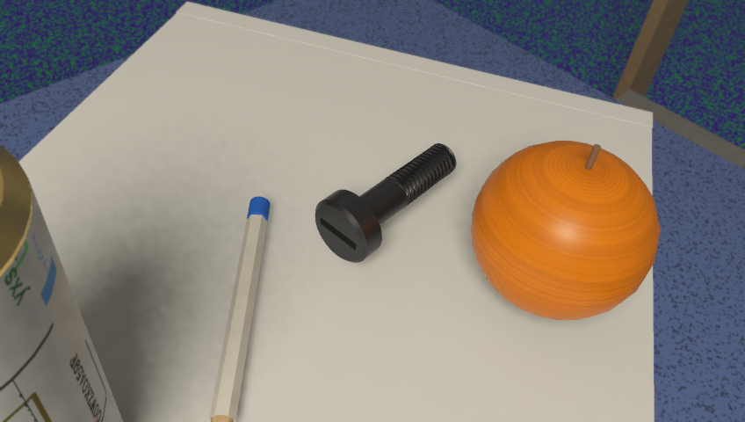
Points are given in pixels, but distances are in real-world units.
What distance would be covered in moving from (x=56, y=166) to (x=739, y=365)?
0.635 meters

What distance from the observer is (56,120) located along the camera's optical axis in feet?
2.678

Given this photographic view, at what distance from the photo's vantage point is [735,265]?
0.743 metres

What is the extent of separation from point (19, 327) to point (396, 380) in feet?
0.475

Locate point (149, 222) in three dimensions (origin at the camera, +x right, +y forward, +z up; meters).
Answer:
(-0.098, 0.289, -0.005)

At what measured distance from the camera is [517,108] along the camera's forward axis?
0.373 meters

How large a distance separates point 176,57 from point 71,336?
25.6cm

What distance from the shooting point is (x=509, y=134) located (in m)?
0.355

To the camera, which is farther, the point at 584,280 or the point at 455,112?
the point at 455,112

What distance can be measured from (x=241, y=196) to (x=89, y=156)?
7.8 centimetres

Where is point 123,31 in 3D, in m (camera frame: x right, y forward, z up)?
(-0.882, 2.338, 0.636)

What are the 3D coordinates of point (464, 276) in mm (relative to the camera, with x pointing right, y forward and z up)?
(39, 284, -28)

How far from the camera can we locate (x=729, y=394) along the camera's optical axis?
625 mm

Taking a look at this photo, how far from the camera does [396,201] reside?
284 mm

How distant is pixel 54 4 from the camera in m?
2.419

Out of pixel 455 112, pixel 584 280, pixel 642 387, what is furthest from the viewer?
pixel 455 112

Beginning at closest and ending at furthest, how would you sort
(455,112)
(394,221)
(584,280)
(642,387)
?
(584,280) < (642,387) < (394,221) < (455,112)

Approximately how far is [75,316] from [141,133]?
0.613ft

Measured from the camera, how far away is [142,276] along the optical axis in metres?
0.269

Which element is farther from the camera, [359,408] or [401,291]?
[401,291]

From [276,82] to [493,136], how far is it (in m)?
0.124

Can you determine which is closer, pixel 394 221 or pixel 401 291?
pixel 401 291

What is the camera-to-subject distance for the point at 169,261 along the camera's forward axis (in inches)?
10.84
